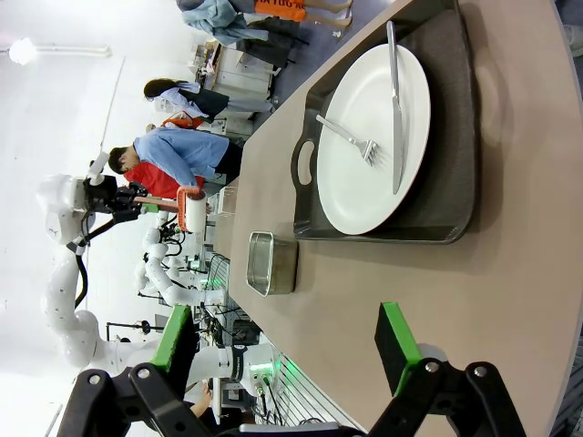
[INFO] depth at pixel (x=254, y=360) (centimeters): 105
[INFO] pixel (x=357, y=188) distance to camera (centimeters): 44
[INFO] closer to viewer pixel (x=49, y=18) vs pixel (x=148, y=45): pixel (x=49, y=18)
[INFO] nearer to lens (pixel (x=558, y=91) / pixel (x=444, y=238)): pixel (x=558, y=91)
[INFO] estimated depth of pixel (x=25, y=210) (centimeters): 363
